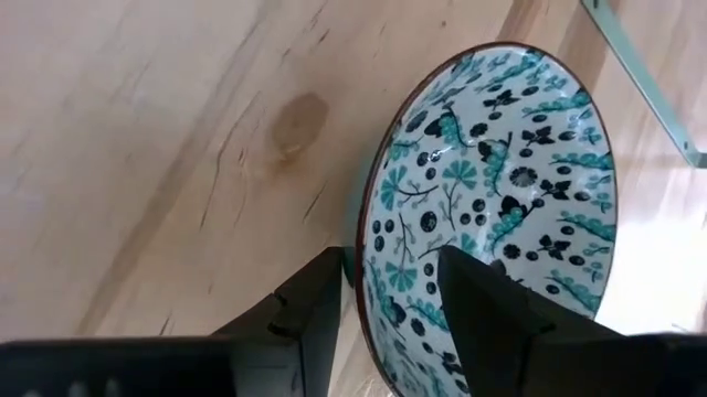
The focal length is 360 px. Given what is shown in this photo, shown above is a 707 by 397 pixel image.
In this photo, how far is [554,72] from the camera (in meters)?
0.118

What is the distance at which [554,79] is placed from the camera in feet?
0.398

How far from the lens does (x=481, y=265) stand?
0.295ft

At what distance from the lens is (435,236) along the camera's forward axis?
15.3 centimetres

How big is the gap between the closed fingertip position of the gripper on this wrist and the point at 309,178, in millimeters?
47

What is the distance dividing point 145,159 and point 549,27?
214mm

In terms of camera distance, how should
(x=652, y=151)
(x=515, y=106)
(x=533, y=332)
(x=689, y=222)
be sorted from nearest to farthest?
(x=533, y=332) → (x=515, y=106) → (x=652, y=151) → (x=689, y=222)

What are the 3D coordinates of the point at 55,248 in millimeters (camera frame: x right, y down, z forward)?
(-84, 14, 98)

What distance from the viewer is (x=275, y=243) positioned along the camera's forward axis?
13.0cm

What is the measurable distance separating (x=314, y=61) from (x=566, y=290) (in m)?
0.136

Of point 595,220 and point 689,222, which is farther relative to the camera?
point 689,222

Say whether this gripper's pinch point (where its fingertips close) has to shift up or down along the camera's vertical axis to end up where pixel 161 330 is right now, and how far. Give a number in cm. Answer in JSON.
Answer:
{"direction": "down", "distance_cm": 2.3}

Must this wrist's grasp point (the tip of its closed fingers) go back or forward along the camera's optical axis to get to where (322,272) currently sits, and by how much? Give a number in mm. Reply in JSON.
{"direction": "back", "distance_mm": 24}

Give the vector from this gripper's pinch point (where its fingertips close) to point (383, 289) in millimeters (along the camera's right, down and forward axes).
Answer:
(-1, 15, 24)

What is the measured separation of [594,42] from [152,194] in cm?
26.2

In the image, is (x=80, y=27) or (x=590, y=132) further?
(x=590, y=132)

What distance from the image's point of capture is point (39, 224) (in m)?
0.096

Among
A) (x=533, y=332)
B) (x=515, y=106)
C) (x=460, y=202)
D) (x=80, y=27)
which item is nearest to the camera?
(x=533, y=332)

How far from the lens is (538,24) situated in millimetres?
196

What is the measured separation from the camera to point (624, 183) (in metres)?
0.259

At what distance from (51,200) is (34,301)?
28 millimetres

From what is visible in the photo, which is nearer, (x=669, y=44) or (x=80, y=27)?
(x=80, y=27)

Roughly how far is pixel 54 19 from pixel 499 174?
0.159 m

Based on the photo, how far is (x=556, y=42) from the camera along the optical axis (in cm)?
20.5

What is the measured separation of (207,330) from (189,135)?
0.214 feet

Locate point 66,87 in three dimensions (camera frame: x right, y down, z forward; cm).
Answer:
(-8.0, -3.1, 9.7)

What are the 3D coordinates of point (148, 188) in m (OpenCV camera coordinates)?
(-0.064, -0.004, 0.108)
